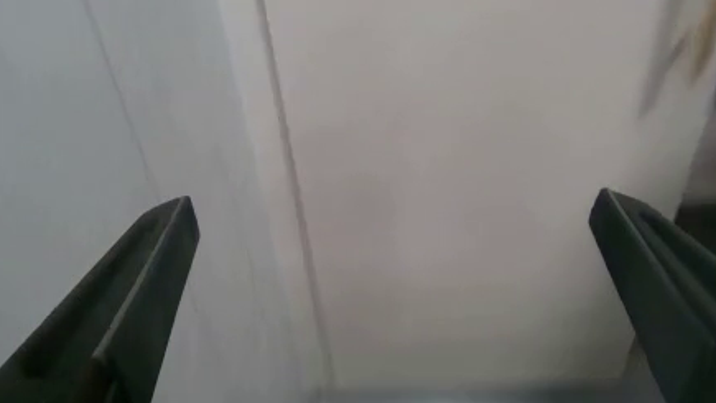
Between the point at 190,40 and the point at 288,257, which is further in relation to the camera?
the point at 288,257

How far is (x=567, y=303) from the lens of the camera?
2.444 feet

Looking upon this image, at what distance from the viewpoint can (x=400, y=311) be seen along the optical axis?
760mm

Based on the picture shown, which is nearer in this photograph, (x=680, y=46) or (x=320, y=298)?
(x=680, y=46)

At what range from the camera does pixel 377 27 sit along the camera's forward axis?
537 millimetres

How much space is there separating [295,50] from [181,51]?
151 millimetres

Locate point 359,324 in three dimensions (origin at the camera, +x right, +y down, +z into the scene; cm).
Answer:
(0.3, 18.1, 77.8)

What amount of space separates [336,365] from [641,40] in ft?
1.997

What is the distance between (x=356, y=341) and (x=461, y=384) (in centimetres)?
19.6

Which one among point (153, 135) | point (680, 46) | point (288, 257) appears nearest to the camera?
point (153, 135)

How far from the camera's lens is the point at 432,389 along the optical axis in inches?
33.28

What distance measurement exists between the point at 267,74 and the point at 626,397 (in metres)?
0.712

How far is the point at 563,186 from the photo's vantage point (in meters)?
0.634

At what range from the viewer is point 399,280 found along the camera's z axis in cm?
72.6

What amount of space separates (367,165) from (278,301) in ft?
0.717

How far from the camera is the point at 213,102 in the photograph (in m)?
0.485

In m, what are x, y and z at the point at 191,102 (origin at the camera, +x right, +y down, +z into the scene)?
(-0.133, -0.079, 0.436)

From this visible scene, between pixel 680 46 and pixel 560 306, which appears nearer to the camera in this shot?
pixel 680 46

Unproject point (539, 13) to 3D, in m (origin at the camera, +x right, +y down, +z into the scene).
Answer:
(0.174, -0.180, 0.526)

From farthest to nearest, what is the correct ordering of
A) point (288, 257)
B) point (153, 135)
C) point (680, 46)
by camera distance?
point (288, 257) > point (680, 46) > point (153, 135)

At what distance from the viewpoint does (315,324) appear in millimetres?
776

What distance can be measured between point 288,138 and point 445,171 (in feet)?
0.600

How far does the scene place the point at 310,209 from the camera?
0.661m
